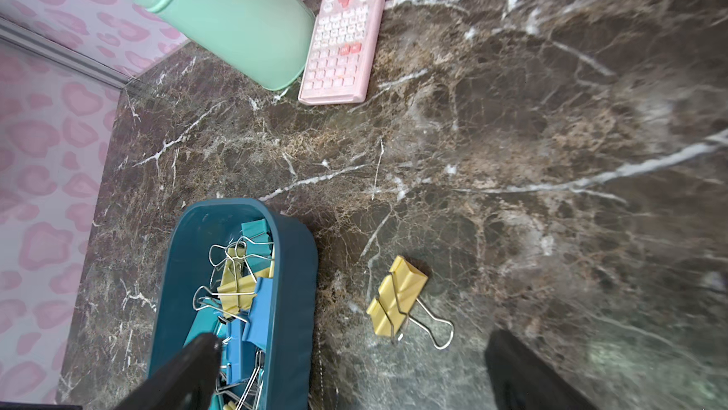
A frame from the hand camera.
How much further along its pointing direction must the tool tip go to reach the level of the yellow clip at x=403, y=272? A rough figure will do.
10 cm

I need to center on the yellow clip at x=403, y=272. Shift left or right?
right

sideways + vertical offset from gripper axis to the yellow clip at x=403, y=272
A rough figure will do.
right by 4 cm and down by 5 cm

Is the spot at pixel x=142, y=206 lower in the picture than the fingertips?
no

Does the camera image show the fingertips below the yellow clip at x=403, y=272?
yes

